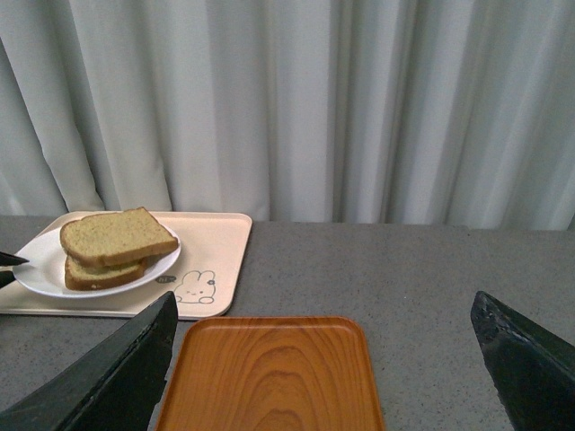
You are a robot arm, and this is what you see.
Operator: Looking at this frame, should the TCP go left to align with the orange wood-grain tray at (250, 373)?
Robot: yes
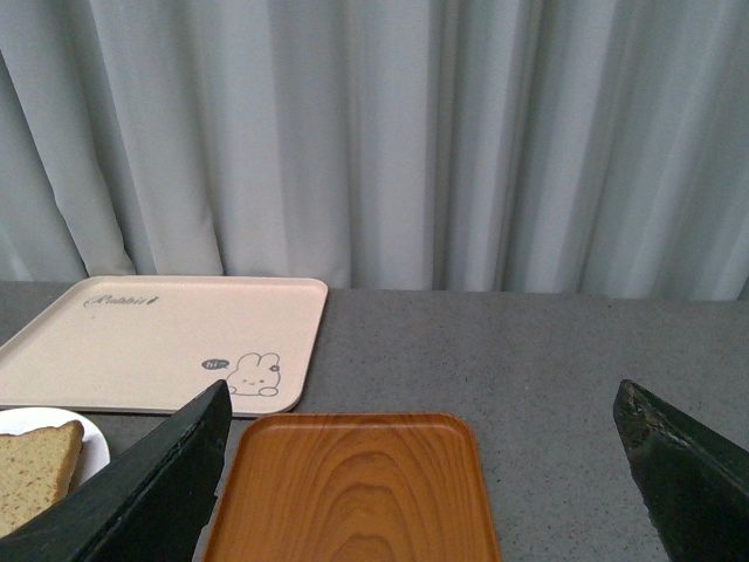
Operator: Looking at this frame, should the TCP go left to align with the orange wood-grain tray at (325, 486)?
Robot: yes
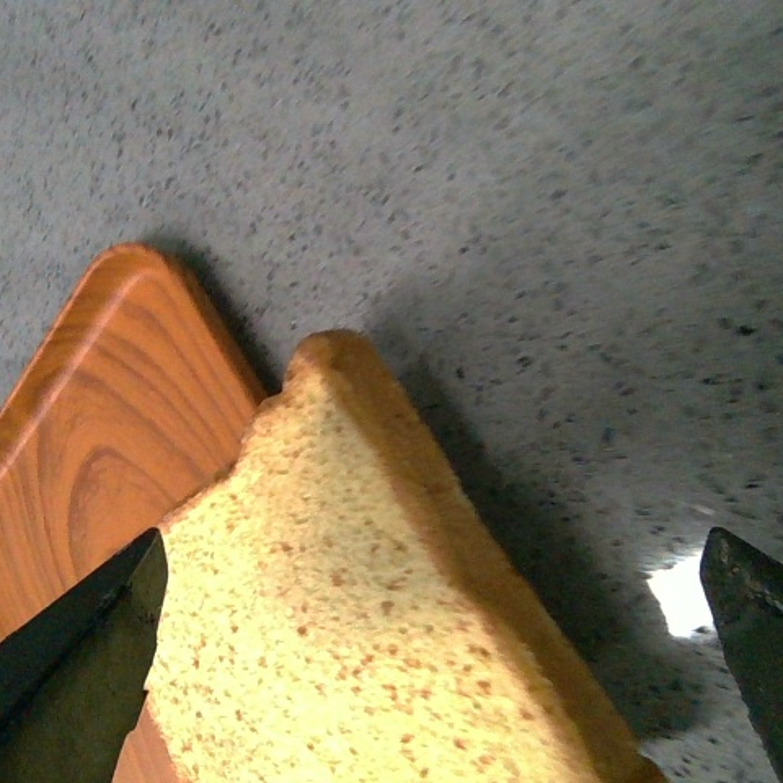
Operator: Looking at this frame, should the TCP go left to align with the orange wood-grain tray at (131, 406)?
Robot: yes
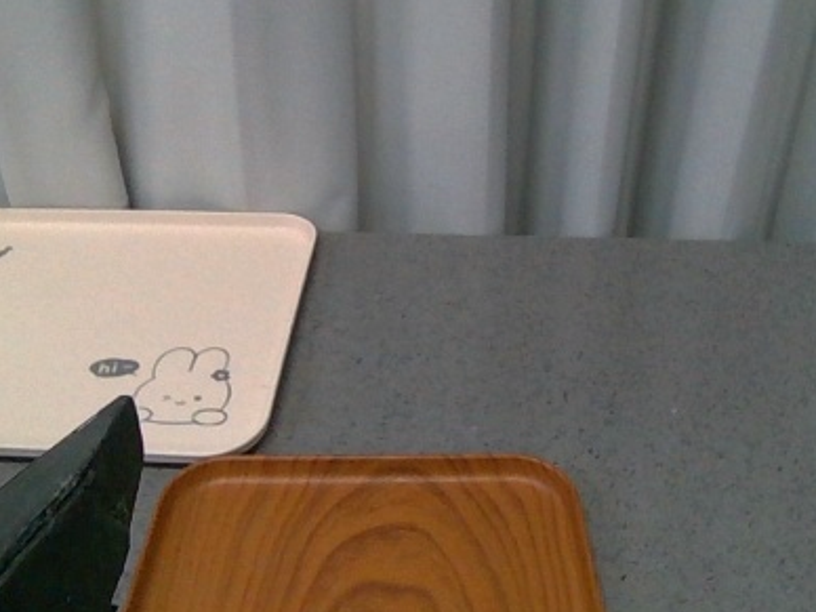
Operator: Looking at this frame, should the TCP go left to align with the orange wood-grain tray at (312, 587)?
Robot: yes
